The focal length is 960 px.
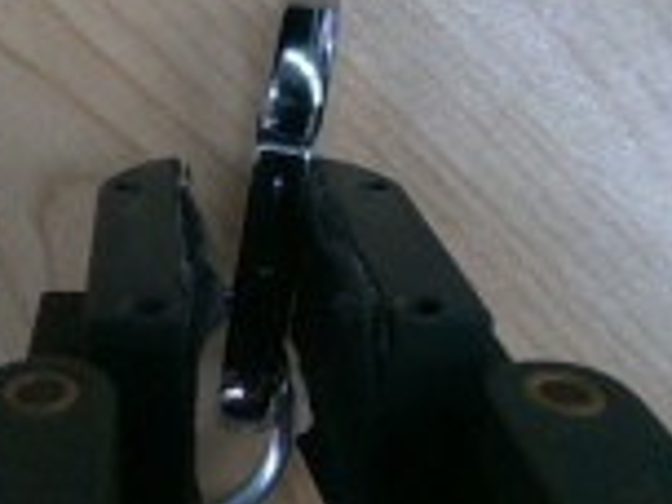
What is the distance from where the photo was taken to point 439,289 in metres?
0.077

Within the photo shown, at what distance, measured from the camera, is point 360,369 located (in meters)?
0.079

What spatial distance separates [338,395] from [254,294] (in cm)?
1.5

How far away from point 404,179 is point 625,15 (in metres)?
0.031

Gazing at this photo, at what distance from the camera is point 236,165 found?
110 mm

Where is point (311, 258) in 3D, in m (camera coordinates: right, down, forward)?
(-0.003, 0.001, 0.089)

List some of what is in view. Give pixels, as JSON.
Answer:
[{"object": "shiny metal ring", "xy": [280, 174]}]

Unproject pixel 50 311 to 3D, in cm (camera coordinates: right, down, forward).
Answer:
(-2.6, 0.5, 8.4)

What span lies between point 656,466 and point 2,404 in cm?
4.4

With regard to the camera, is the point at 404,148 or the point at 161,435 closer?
the point at 161,435

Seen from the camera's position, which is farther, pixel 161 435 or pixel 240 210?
pixel 240 210

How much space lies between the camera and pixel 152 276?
0.076m

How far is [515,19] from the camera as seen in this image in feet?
0.375

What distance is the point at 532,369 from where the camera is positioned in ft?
0.252

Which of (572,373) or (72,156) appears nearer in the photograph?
(572,373)

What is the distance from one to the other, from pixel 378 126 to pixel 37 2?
0.140 feet

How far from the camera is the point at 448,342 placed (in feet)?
0.245

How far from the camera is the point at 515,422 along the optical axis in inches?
2.80
